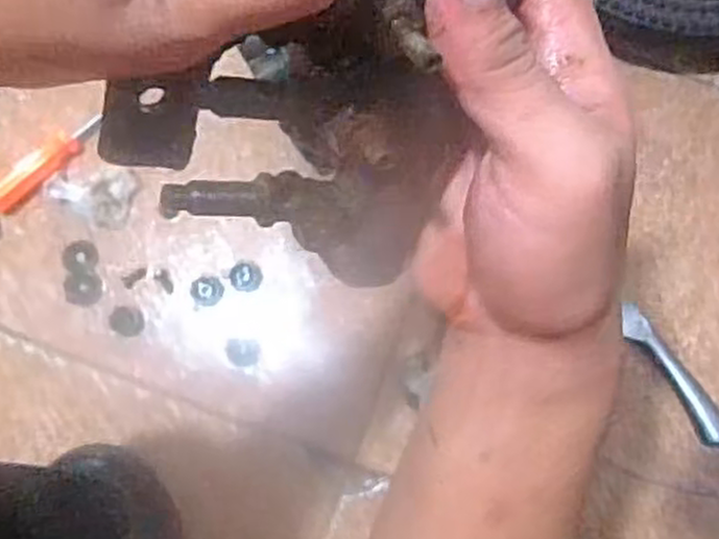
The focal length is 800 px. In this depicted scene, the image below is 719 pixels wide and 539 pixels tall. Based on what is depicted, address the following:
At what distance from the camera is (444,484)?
0.27m

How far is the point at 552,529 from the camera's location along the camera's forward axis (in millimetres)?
269

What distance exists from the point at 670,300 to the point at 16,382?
538mm

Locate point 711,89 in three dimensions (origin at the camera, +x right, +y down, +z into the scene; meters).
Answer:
(0.296, -0.152, 0.665)

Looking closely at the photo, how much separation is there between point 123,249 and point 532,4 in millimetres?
524

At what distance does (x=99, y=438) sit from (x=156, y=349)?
83 millimetres

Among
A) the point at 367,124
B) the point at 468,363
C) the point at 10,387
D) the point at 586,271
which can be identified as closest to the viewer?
the point at 586,271

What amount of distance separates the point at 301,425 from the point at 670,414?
0.30 m

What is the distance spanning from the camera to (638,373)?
0.63m

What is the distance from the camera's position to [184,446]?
65.1 centimetres

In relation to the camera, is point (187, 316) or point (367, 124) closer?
point (367, 124)

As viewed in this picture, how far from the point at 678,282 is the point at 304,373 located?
12.43 inches

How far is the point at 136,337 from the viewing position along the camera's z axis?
0.66 m

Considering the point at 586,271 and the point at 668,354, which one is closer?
the point at 586,271

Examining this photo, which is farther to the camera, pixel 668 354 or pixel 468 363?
pixel 668 354

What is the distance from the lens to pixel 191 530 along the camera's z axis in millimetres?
643

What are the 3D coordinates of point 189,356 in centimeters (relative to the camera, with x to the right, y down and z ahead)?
(-13.9, 7.1, 65.8)

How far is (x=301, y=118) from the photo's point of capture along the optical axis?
0.22 metres

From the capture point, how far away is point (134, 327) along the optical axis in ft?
2.17

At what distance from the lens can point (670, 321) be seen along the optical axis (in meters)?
0.64

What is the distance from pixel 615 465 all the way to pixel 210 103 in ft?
1.68

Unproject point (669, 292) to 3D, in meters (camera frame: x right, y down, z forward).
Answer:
(0.254, 0.019, 0.643)

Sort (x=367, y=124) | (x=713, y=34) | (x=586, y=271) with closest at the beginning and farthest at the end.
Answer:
(x=586, y=271), (x=367, y=124), (x=713, y=34)
